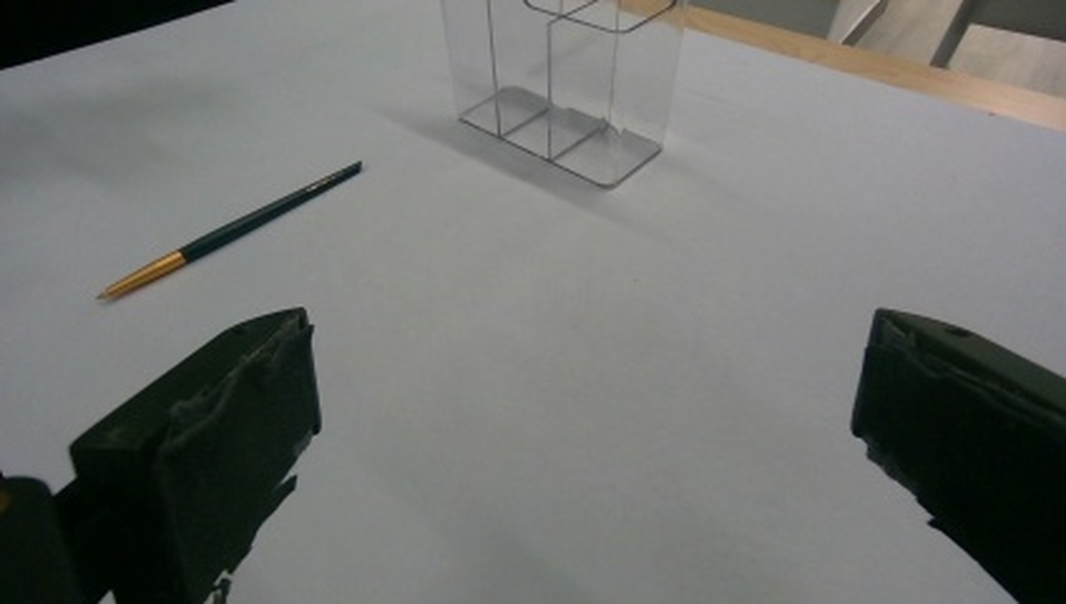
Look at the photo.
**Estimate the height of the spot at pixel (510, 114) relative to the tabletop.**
2.1 cm

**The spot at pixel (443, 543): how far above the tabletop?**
0.0 cm

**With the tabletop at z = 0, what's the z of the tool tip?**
9.7 cm

